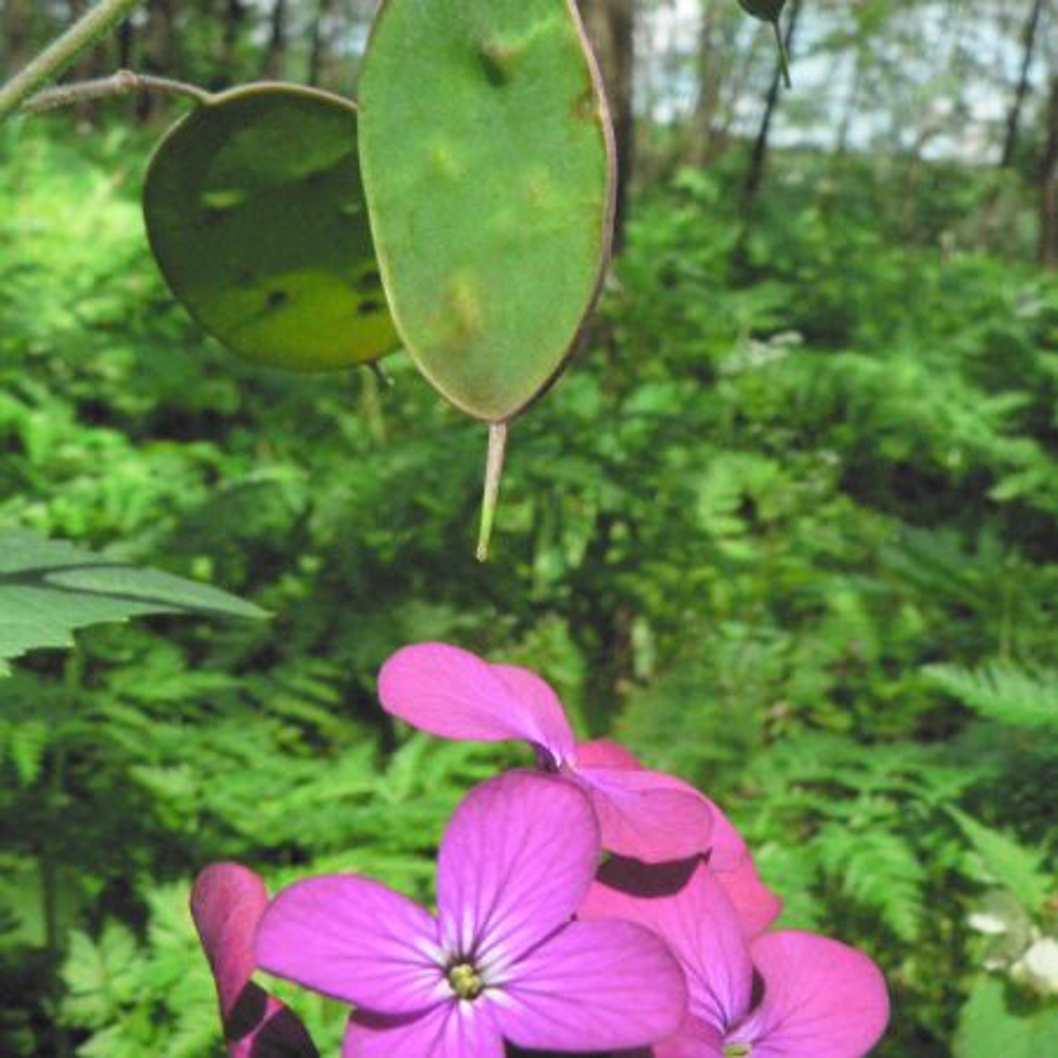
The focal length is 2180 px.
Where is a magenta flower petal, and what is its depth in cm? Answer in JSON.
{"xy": [513, 864], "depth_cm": 13.7}
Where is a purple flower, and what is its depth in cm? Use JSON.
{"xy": [546, 727], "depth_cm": 15.4}
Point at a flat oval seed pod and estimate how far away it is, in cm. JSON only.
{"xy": [271, 229], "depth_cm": 17.8}
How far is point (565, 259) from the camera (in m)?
0.140
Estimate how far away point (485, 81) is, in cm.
14.6
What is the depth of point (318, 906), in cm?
13.4
